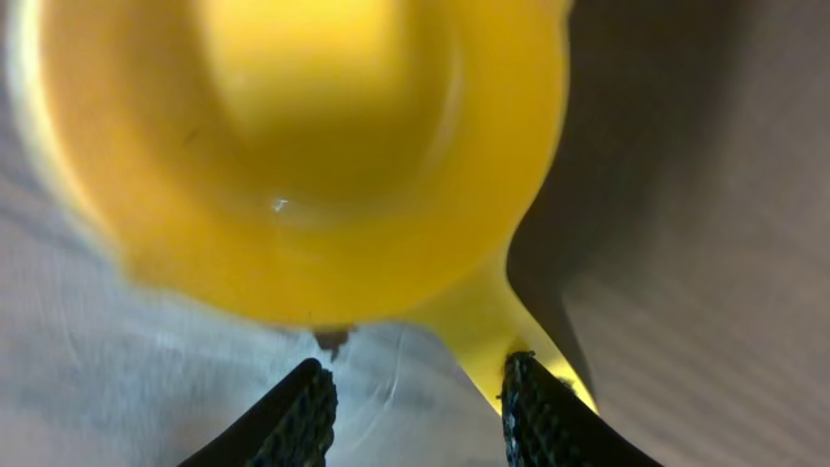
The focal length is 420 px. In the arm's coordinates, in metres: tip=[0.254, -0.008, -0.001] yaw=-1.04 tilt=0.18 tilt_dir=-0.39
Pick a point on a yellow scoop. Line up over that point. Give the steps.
Yellow scoop: pixel (295, 147)
Where the gripper would land: (407, 351)
Error right in the image ≈ -0.023 m
Error up in the image ≈ 0.052 m
Image right, in the arm's axes = (cos(yaw), sin(yaw)) = (cos(-1.04), sin(-1.04)) = (0.506, -0.862)
Image up, in the arm's axes = (-sin(yaw), cos(yaw)) = (0.862, 0.506)
Move = error right × image right + error up × image up = -0.023 × (0.506, -0.862) + 0.052 × (0.862, 0.506) = (0.033, 0.046) m
Target = tip + move = (0.254, -0.008) + (0.033, 0.046) = (0.287, 0.038) m
Distance to move = √(0.033² + 0.046²) = 0.057 m
Lined up to begin with (within 0.02 m)? 0.057 ≥ 0.02, so no
